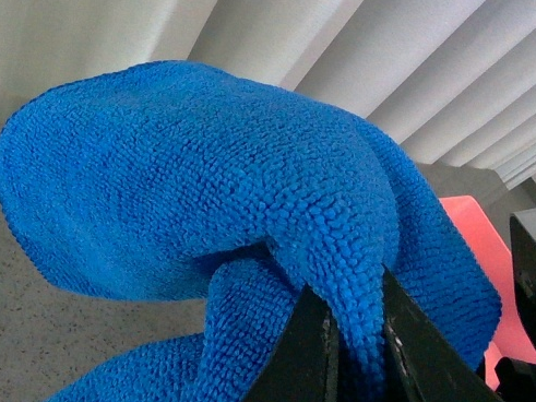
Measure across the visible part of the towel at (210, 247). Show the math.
Physical span: about 14.6 cm
Endpoints: (22, 247), (468, 247)
Span in pixels = 468 - 22 = 446 px
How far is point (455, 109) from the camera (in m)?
0.833
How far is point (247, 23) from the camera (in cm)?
48.0
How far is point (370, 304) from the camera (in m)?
0.078
